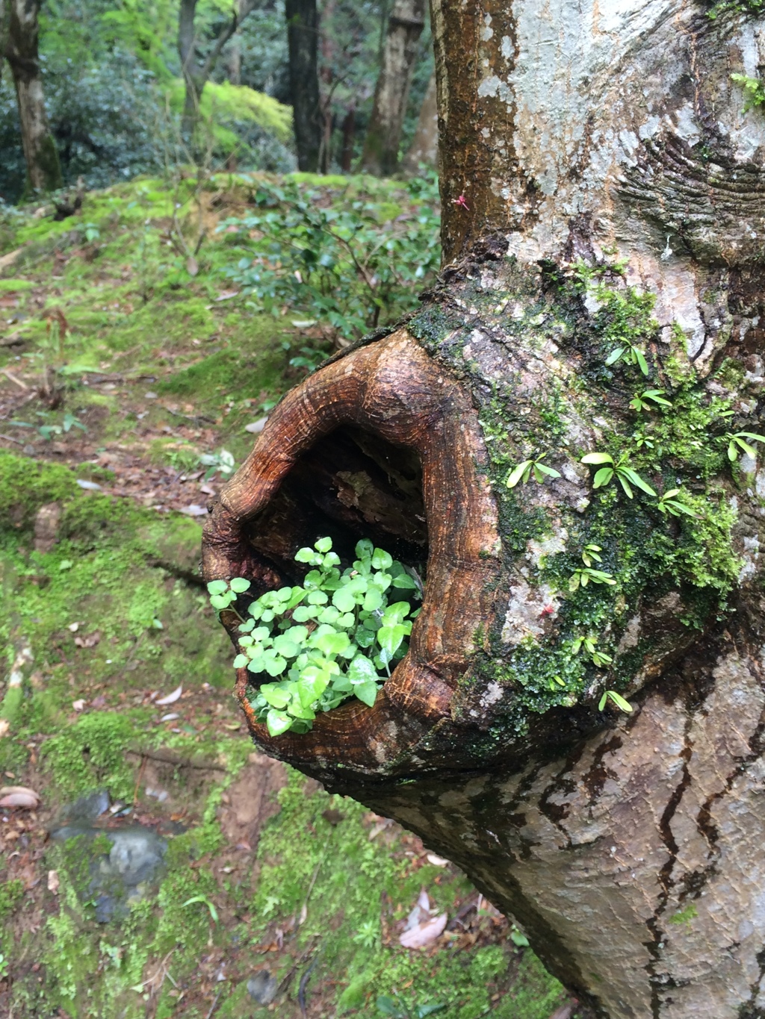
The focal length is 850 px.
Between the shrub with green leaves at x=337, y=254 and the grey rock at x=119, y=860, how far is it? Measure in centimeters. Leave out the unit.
143.7
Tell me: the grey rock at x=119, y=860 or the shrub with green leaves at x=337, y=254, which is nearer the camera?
grey rock
